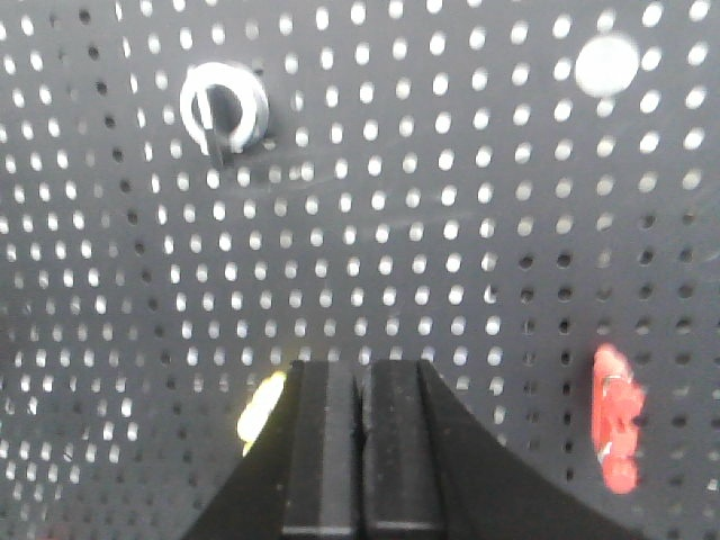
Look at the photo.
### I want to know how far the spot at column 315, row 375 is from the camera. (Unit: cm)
10.4 centimeters.

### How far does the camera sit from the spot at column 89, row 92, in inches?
11.0 inches.

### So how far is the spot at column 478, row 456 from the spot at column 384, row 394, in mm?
24 millimeters.

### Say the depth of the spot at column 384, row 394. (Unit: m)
0.097 meters.

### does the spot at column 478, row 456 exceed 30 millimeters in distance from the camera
Yes.

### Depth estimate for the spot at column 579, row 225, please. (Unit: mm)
247 millimeters.

